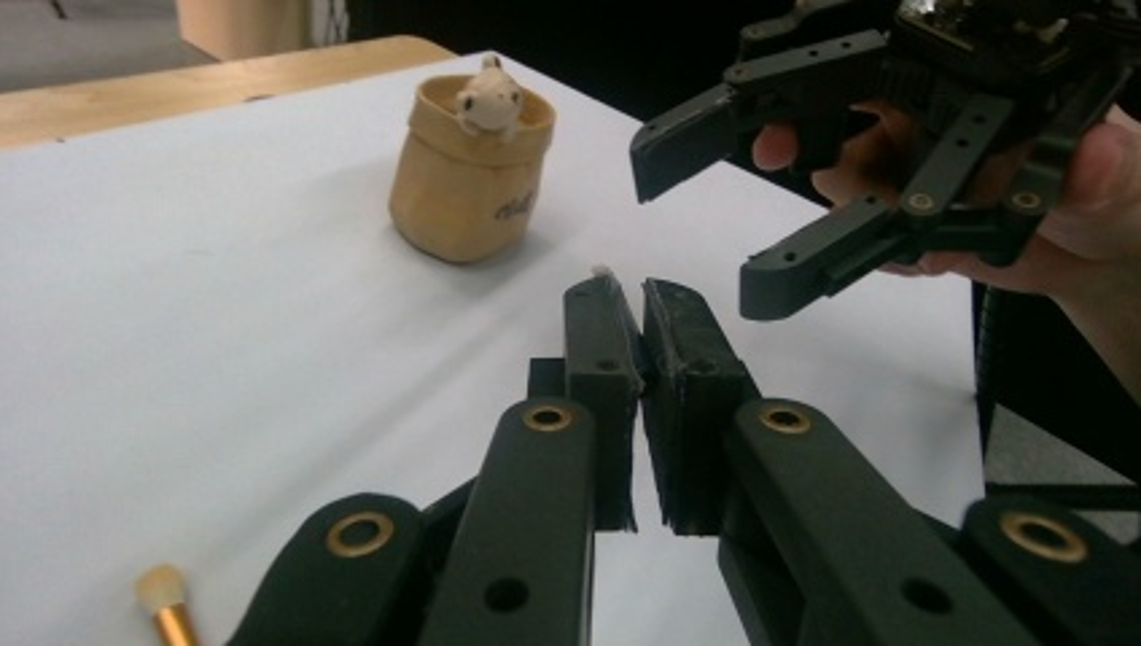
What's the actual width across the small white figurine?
about 0.026 meters
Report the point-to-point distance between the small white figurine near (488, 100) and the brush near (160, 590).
about 0.211 meters
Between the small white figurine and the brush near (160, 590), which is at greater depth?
the small white figurine
